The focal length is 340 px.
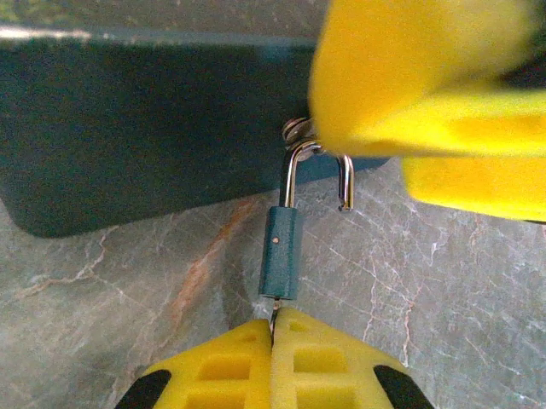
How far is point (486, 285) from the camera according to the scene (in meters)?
0.168

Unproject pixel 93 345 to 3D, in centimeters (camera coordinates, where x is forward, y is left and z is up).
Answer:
(9.2, 4.9, -3.9)

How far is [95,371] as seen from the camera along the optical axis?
3.54 inches

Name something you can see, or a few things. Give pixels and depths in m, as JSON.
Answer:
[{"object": "key", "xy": [275, 314], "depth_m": 0.090}, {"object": "padlock", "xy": [281, 250], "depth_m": 0.092}]

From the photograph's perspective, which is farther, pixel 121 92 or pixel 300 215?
pixel 300 215

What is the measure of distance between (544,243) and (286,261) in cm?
20.4

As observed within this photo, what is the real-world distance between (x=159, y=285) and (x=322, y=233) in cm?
6.9

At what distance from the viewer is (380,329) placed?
13.1 centimetres

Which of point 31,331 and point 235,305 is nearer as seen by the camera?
point 31,331

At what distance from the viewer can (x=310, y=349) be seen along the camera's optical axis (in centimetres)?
7.2

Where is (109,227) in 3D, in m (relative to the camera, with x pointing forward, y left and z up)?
(0.108, 0.051, -0.007)

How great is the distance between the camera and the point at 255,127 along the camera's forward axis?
0.089 metres

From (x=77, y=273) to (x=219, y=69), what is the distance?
75 mm

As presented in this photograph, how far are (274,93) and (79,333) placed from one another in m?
0.083

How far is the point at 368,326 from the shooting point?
130 mm

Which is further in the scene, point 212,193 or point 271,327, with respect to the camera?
point 212,193

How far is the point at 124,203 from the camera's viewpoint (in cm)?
9.7

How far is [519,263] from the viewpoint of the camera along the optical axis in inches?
7.38
